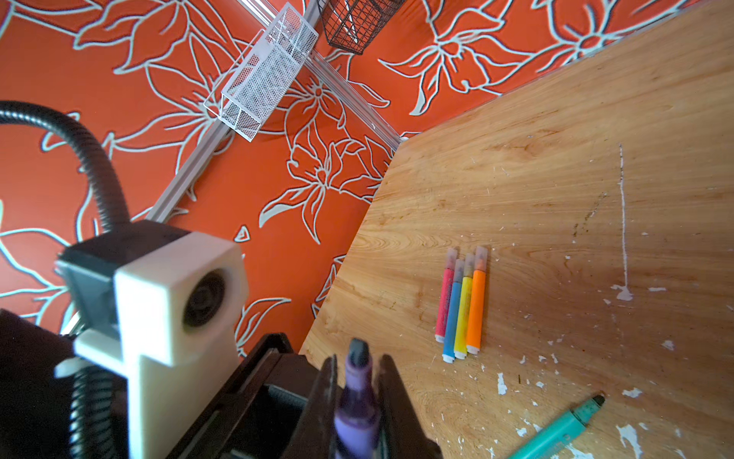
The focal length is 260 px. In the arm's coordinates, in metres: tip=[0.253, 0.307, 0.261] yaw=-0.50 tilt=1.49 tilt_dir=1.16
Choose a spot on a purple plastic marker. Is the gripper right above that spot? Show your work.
Purple plastic marker: at (359, 417)
Spot straight below the gripper: (355, 368)
Gap right in the picture ≈ 0.016 m
Gap up in the picture ≈ -0.022 m
Picture right, in the arm's axes = (cos(yaw), sin(yaw)) = (cos(-0.50), sin(-0.50)) = (0.878, -0.479)
Picture up, in the arm's axes = (-sin(yaw), cos(yaw)) = (0.479, 0.878)
Move = gap right × picture right + gap up × picture up = 0.016 × (0.878, -0.479) + (-0.022) × (0.479, 0.878) = (0.004, -0.027) m
Goal = tip + move = (0.253, 0.307) + (0.004, -0.027) = (0.257, 0.280) m
Length of the move = √(0.004² + (-0.027)²) = 0.027 m
Lined up (within 0.02 m)? 0.027 ≥ 0.02, so no
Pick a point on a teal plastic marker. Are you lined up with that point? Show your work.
Teal plastic marker: at (564, 429)
Spot straight below the gripper: (355, 368)
Gap right in the picture ≈ -0.010 m (measured in the arm's xy plane; from this camera angle, the point appears right of the landing spot)
Gap up in the picture ≈ 0.035 m (measured in the arm's xy plane; from this camera angle, the point appears below the landing spot)
Picture right, in the arm's axes = (cos(yaw), sin(yaw)) = (cos(-0.50), sin(-0.50)) = (0.878, -0.479)
Picture up, in the arm's axes = (-sin(yaw), cos(yaw)) = (0.479, 0.878)
Move = gap right × picture right + gap up × picture up = -0.010 × (0.878, -0.479) + 0.035 × (0.479, 0.878) = (0.008, 0.036) m
Goal = tip + move = (0.253, 0.307) + (0.008, 0.036) = (0.261, 0.343) m
Length of the move = √(0.008² + 0.036²) = 0.037 m
Lined up (within 0.02 m)? 0.037 ≥ 0.02, so no
